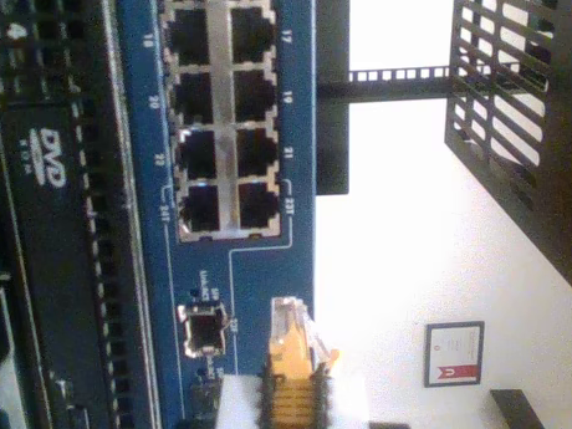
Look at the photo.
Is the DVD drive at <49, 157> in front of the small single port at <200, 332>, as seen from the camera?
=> Yes
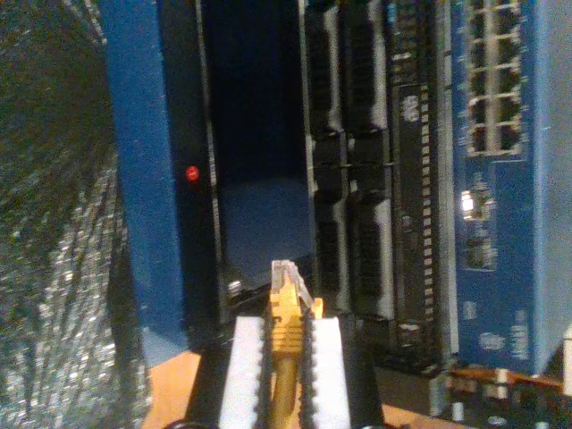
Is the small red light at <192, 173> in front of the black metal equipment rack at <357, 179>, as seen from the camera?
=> No
